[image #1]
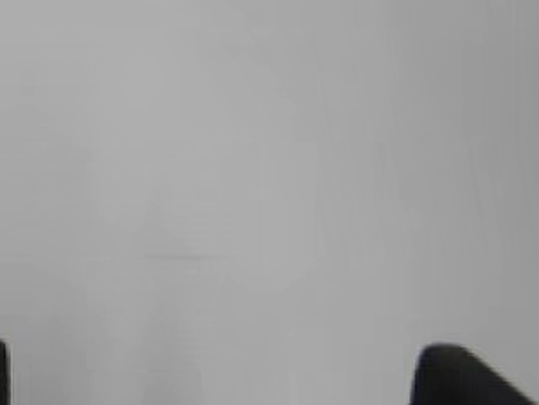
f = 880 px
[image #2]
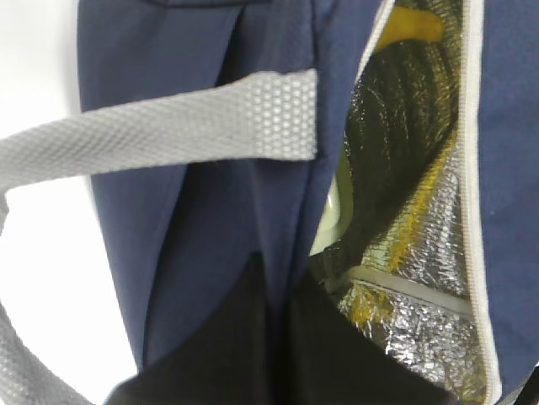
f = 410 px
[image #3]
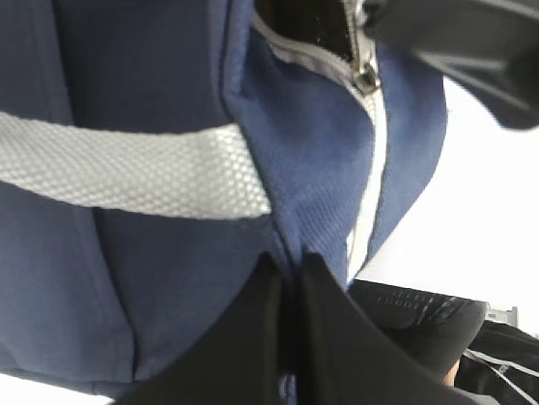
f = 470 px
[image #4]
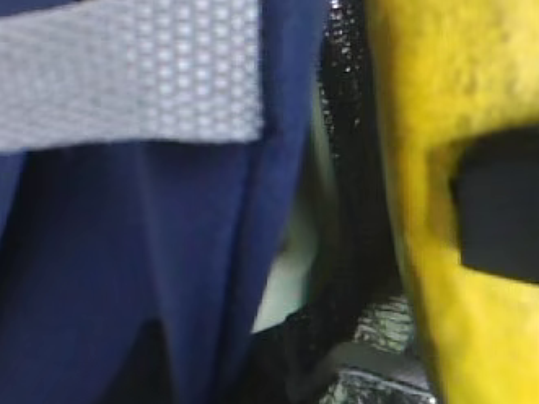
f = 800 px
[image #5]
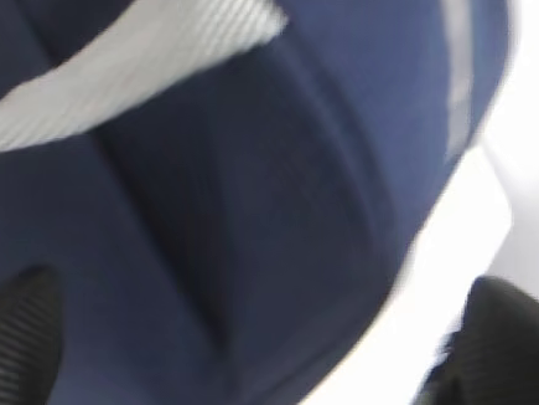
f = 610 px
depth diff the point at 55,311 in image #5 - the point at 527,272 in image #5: -554 millimeters
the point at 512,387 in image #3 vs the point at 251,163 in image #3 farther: the point at 512,387 in image #3
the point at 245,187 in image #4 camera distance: 105 millimeters
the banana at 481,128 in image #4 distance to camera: 141 millimeters
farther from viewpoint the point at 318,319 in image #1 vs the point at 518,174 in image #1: the point at 518,174 in image #1
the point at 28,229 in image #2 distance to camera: 253 millimeters
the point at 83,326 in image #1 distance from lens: 330 millimeters
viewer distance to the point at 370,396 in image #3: 62 millimeters
